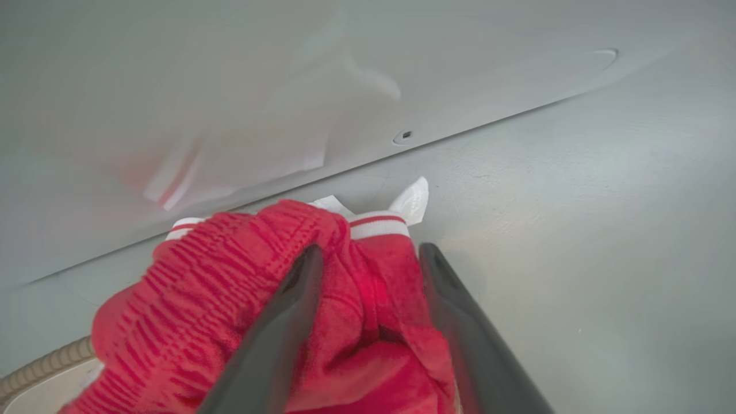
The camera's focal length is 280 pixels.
depth reading for point [382, 171] (m):
0.240
